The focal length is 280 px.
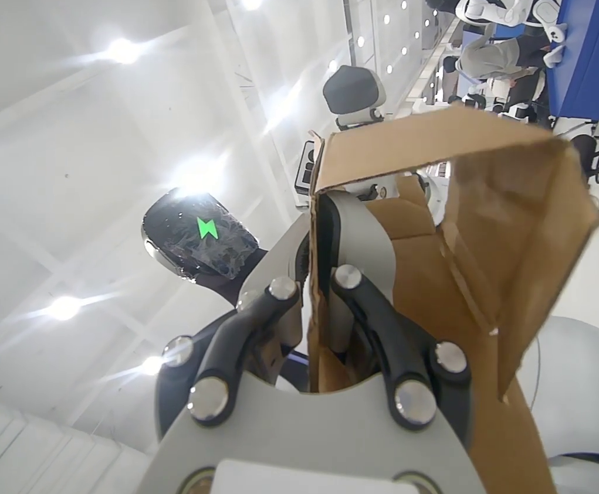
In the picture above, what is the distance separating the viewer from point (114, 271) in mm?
3110

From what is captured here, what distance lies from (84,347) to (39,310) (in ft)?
2.170

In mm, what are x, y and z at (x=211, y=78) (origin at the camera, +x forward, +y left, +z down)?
(3109, 1048, -2043)

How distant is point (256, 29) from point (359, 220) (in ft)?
14.496

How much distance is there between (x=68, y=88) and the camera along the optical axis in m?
2.274

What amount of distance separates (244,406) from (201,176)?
370.4 cm

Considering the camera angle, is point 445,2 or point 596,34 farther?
point 445,2

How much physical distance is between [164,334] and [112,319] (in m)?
0.682

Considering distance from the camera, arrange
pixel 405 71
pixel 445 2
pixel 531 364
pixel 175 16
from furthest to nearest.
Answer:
pixel 405 71, pixel 175 16, pixel 445 2, pixel 531 364

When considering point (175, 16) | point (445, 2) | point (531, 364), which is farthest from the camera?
point (175, 16)

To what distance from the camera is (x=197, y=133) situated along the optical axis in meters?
3.227

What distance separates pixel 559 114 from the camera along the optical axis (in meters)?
0.764

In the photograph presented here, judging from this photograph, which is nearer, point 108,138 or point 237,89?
point 108,138

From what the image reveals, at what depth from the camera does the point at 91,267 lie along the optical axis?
9.627ft

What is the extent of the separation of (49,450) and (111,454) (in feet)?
2.153

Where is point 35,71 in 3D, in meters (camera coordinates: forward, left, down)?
(2.077, 2.298, -1.483)

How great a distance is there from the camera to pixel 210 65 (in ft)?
9.974

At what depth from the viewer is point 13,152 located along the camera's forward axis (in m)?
2.194

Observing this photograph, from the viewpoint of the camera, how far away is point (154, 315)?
3578 millimetres

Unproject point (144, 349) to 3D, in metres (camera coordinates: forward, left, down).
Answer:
(3.631, 1.924, 1.278)

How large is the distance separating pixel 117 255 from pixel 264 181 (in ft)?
6.989

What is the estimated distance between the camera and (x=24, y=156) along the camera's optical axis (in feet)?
7.388

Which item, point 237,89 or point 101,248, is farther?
point 237,89
